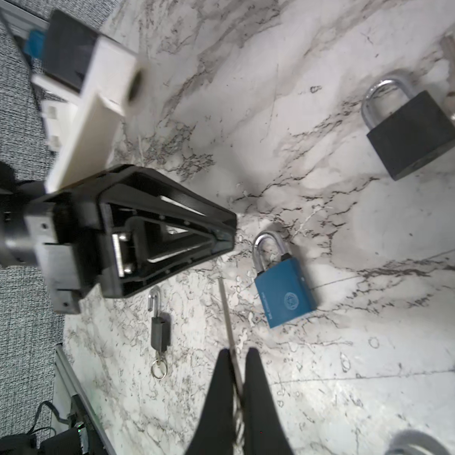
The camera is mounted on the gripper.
How long is the blue padlock at 287,300 please in centimeters?

6cm end to end.

Which of these is closer to the viewer: the steel shackle at 267,234 or the dark padlock at 416,135?

It's the dark padlock.

